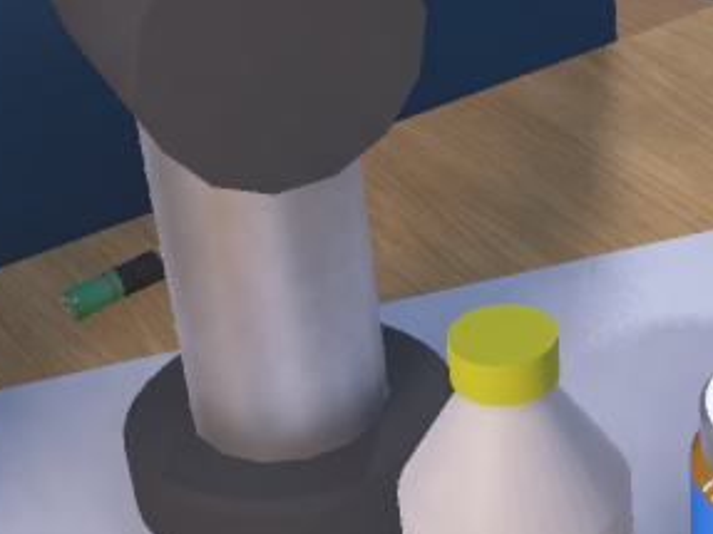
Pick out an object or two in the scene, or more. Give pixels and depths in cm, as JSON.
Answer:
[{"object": "battery", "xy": [113, 284], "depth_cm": 87.0}]

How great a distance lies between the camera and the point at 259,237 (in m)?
0.655

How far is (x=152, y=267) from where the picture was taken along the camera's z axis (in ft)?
2.888

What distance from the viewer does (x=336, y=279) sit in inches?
26.60

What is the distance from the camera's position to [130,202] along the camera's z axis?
1.082 m

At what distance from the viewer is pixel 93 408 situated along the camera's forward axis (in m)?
0.807
